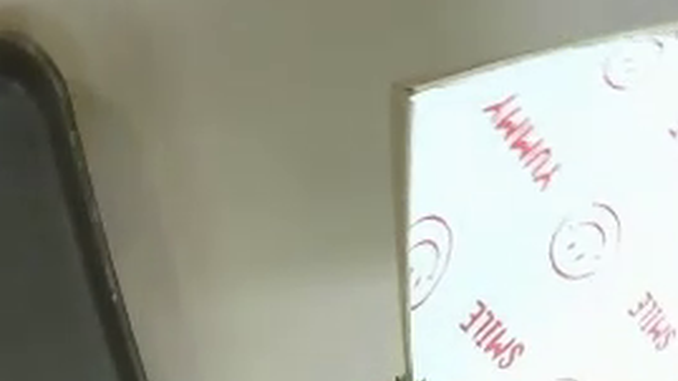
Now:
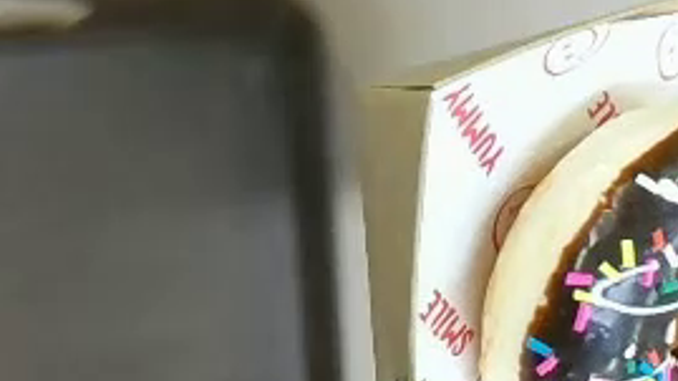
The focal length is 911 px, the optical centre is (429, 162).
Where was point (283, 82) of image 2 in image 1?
[48, 134]
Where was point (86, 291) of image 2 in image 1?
out of view
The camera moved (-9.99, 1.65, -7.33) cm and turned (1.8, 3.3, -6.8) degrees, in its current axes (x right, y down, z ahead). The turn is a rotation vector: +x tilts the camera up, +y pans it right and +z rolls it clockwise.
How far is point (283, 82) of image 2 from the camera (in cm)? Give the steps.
Same point in image 1: (48, 134)
Lens distortion: too large to triangulate
Depth ≈ 39.6 cm
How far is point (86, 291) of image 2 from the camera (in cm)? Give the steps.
Same point in image 1: out of view, so can't triangulate
Depth ≈ 40.4 cm
